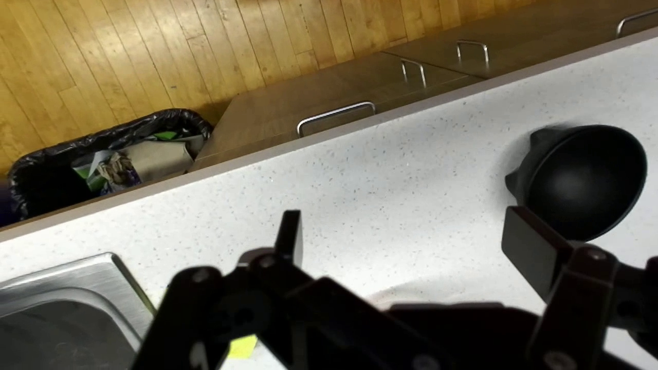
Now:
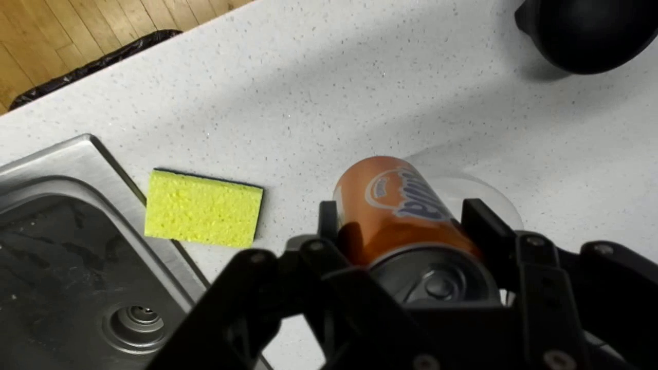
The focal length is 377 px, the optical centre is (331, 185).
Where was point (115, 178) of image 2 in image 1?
[129, 291]
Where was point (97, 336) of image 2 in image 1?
out of view
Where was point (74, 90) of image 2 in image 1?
[104, 215]
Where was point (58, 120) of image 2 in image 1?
[84, 240]
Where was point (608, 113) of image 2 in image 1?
hidden
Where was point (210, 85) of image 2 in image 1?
[231, 218]
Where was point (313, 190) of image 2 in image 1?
hidden
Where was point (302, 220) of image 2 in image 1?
hidden
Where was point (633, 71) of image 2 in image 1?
hidden
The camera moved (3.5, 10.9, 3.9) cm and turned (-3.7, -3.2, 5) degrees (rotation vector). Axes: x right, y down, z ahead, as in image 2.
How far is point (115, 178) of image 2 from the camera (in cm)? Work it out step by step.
Same point in image 1: (129, 291)
Lens distortion: small
With the camera's turn undone = (129, 291) rotated by (3.7, 3.2, -5) degrees = (167, 278)
Parallax in y = 278 − 178 = 100 px
Pixels from centre = 278 − 185 = 93 px
Depth = (focal length × move down − pixels from centre × move ahead) ÷ parallax = (377 × 10.9 − 93 × 3.9) ÷ 100 = (4109.3 − 362.7) ÷ 100 = 3746.6 ÷ 100 = 37.5 cm
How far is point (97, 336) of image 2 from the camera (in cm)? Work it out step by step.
Same point in image 1: out of view, so can't triangulate
Estimated depth ≈ 46.2 cm
